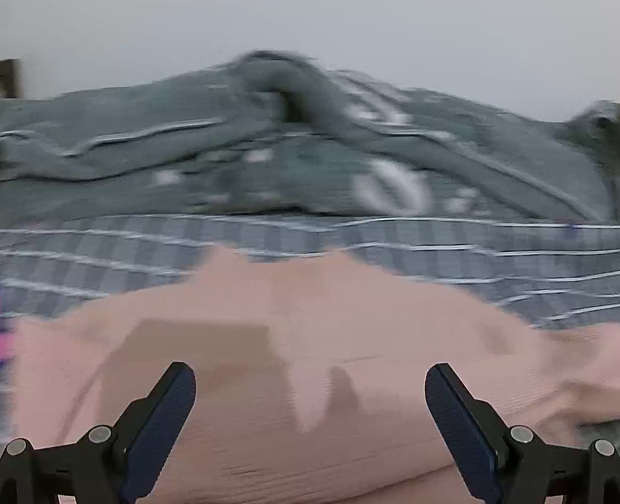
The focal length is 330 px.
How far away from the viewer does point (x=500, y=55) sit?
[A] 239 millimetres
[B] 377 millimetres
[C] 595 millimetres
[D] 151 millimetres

[C] 595 millimetres

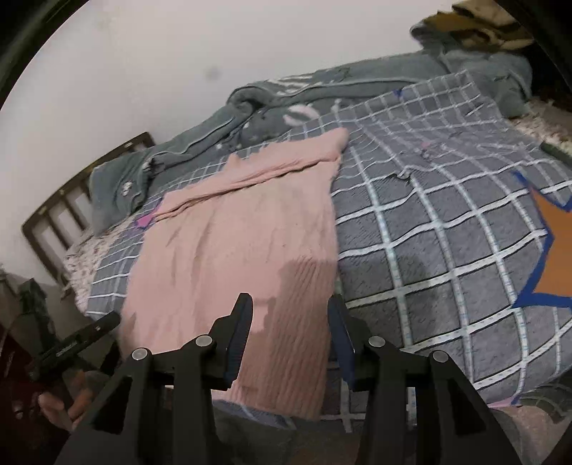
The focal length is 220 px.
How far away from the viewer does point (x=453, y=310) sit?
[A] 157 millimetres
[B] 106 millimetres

[B] 106 millimetres

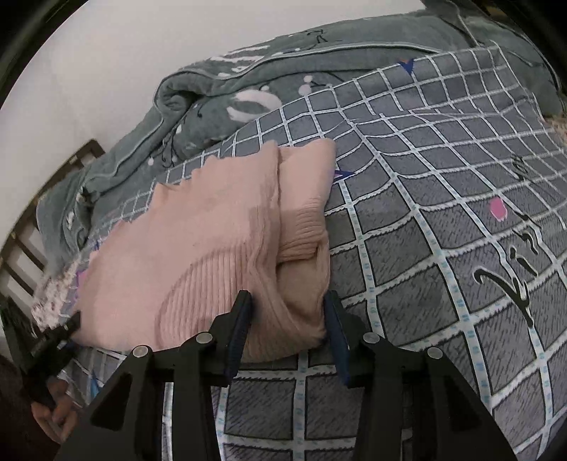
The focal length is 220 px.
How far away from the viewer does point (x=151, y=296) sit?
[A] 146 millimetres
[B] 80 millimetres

[A] 146 millimetres

